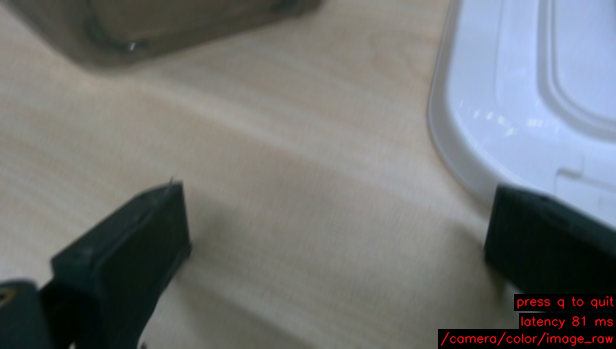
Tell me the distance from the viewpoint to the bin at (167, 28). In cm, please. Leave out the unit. 13.8
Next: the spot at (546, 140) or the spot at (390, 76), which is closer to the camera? spot at (546, 140)
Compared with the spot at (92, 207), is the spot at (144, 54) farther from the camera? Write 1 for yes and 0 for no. 1
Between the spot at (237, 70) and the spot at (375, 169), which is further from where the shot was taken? spot at (237, 70)
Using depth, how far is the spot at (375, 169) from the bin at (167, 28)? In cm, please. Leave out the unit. 10.9
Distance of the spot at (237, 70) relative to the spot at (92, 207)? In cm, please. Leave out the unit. 7.4
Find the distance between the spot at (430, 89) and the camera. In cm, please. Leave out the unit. 12.7
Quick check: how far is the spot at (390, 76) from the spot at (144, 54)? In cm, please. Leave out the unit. 10.5
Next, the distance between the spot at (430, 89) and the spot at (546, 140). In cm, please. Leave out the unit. 4.4
